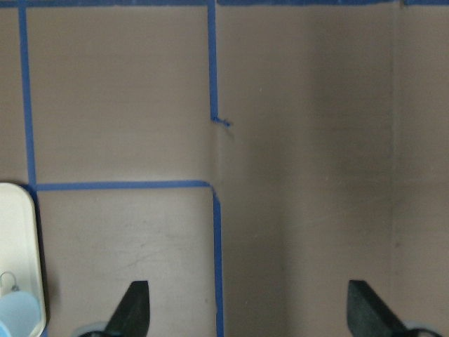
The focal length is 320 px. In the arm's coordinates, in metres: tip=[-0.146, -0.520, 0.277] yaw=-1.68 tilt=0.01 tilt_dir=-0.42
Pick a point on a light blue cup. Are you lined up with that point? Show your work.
Light blue cup: pixel (19, 307)
Going straight down, the gripper lands at: (234, 193)
Error right in the image ~ -0.274 m
Error up in the image ~ -0.133 m
Image right, in the arm's axes = (cos(yaw), sin(yaw)) = (cos(-1.68), sin(-1.68)) = (-0.109, -0.994)
Image up, in the arm's axes = (-sin(yaw), cos(yaw)) = (0.994, -0.109)
Move = error right * image right + error up * image up = -0.274 * (-0.109, -0.994) + (-0.133) * (0.994, -0.109) = (-0.102, 0.287) m
Target = tip + move = (-0.146, -0.520) + (-0.102, 0.287) = (-0.248, -0.233) m
Distance to move = sqrt((-0.102)**2 + 0.287**2) = 0.305 m
Lined up (within 0.02 m)? 0.305 >= 0.02, so no
